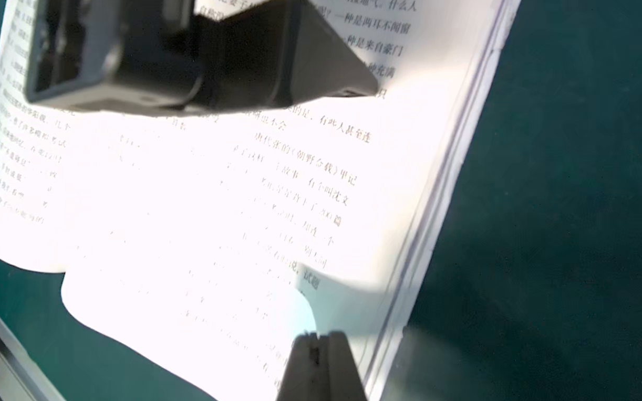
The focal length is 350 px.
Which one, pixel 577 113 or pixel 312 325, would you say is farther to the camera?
pixel 312 325

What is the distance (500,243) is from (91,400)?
224 mm

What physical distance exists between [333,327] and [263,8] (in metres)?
0.112

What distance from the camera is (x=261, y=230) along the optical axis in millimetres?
155

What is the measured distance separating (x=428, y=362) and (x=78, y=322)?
197 millimetres

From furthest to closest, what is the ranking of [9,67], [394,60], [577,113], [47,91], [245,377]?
[9,67], [245,377], [394,60], [577,113], [47,91]

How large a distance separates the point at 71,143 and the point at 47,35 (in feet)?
0.467

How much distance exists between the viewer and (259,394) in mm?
157

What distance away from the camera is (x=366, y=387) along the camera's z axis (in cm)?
14.0

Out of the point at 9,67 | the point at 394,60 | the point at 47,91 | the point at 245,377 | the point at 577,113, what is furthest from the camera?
the point at 9,67

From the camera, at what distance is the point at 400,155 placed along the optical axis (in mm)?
133

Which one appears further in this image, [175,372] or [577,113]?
[175,372]

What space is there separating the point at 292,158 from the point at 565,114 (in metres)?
0.097

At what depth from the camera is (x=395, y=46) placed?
134mm

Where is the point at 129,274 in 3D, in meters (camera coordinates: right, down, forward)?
(-0.101, 0.035, 0.186)

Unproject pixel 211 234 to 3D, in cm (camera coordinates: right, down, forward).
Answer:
(-5.1, 1.4, 16.5)

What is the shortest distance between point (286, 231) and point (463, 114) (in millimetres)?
80

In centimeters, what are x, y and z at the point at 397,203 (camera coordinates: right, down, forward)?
(2.8, 0.0, 13.3)

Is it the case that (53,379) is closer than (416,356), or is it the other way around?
(416,356)

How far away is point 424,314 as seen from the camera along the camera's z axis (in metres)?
0.133

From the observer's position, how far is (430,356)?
5.19 inches

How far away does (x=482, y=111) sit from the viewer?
0.125m

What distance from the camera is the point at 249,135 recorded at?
15.5 centimetres
